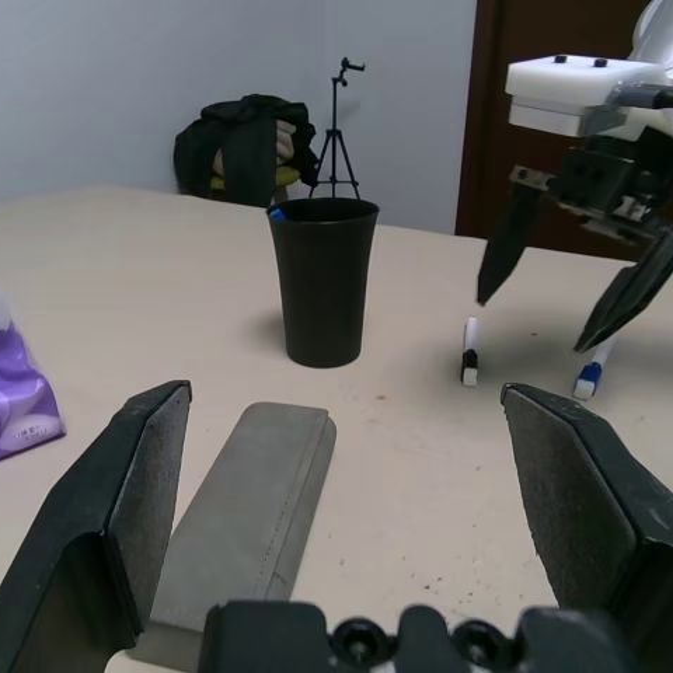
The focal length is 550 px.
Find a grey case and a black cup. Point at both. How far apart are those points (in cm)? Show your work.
Grey case: pixel (241, 533), depth ≈ 24.0 cm
Black cup: pixel (323, 237), depth ≈ 36.6 cm
Difference across the image ≈ 15.7 cm
Depth difference = 36.6 − 24.0 = 12.6 cm
Straight-line distance = √(difference across the image² + depth difference²) = √(15.7² + 12.6²) = 20.1 cm
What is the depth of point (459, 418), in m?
0.355
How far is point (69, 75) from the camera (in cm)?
147.7
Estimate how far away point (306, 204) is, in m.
0.428
